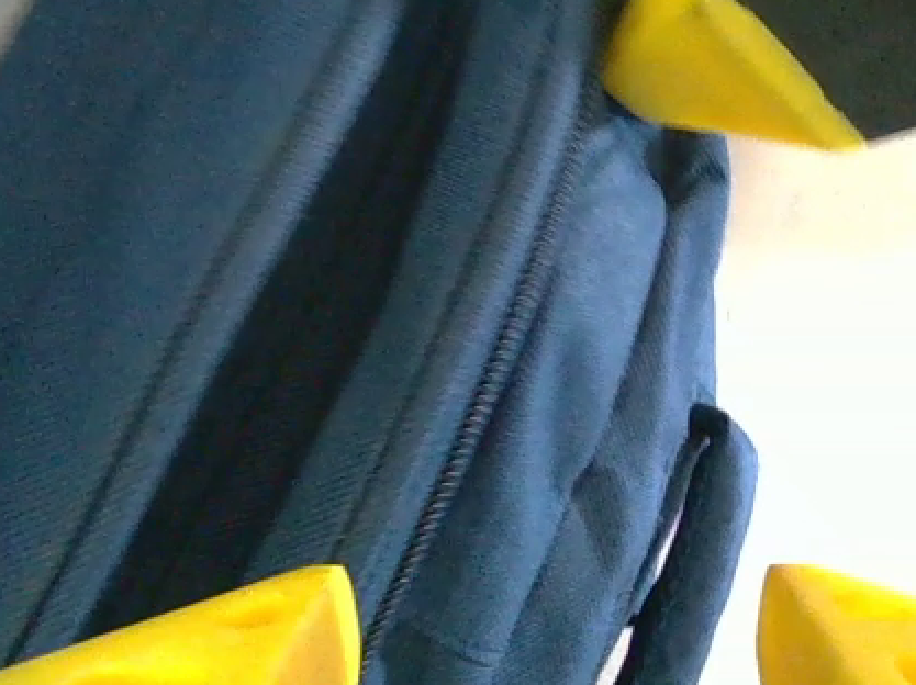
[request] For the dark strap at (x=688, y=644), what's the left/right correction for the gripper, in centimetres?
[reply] Right by 3.0 centimetres.
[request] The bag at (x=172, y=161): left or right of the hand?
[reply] Left.
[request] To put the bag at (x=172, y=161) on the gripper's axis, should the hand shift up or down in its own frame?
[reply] Up.
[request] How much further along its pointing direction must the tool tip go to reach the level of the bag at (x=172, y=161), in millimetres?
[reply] 34 millimetres.
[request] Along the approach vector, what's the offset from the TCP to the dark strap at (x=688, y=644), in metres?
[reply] 0.068 metres.
